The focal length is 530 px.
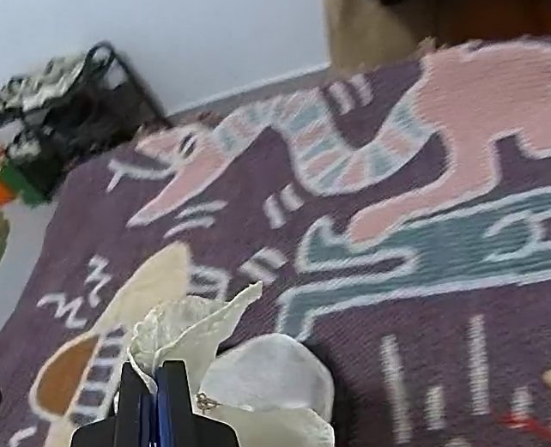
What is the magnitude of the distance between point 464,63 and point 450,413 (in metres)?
0.244

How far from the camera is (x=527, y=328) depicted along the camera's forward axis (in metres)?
0.243

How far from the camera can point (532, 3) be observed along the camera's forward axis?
0.538 m

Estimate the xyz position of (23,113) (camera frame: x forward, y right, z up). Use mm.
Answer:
(1754, -906, 416)

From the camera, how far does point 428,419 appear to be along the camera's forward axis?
233 millimetres

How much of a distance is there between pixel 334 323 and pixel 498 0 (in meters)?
0.447

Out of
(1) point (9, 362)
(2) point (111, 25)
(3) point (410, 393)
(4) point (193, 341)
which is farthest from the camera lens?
(2) point (111, 25)

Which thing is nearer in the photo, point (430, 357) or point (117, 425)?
point (117, 425)

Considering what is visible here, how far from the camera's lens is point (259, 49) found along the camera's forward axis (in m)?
1.755

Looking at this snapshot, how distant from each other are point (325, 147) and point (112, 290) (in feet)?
0.644

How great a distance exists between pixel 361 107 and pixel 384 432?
24.3 cm

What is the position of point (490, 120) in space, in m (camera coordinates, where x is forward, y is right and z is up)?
(0.345, 0.153, 0.071)

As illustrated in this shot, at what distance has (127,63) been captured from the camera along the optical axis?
183.8 centimetres

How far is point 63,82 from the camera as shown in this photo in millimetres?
1682

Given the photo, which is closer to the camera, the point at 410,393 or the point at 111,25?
the point at 410,393

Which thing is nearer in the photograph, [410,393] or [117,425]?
[117,425]

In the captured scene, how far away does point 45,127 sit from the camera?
1.833 metres

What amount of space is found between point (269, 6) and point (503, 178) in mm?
1489

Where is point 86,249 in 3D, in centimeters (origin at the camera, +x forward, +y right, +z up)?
(43.5, -16.2, -2.2)

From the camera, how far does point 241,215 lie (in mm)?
389

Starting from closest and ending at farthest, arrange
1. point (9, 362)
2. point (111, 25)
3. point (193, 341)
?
point (193, 341), point (9, 362), point (111, 25)

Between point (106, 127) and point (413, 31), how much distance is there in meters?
1.483

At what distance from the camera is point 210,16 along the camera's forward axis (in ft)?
5.493
